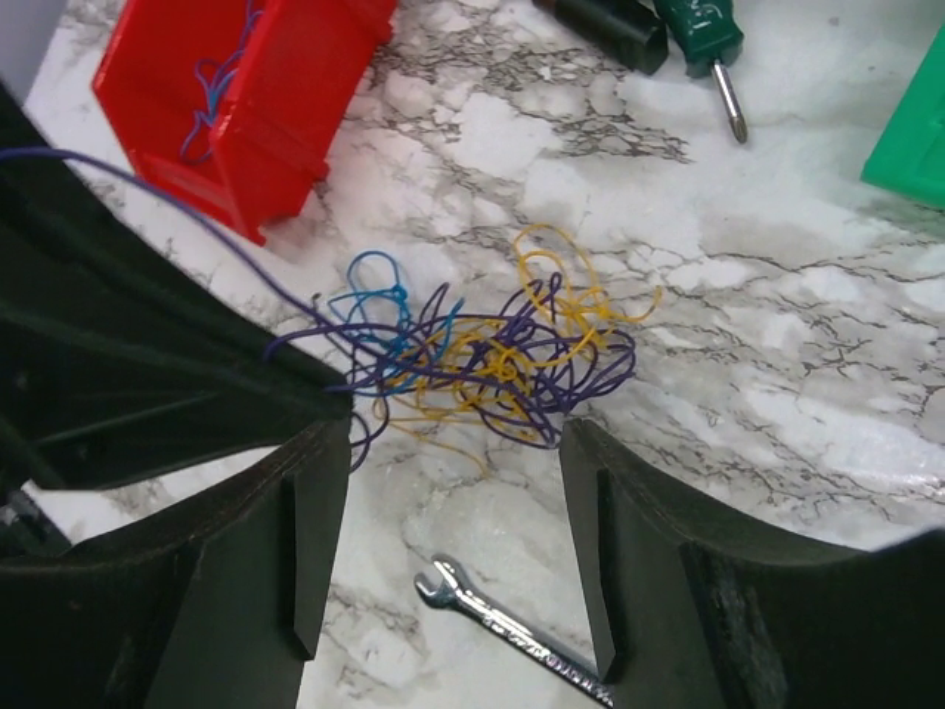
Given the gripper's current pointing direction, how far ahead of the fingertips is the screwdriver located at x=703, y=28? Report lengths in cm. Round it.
18 cm

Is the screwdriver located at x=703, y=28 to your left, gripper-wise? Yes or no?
No

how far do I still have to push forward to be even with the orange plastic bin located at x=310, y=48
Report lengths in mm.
241 mm

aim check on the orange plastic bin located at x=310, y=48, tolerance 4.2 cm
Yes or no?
No

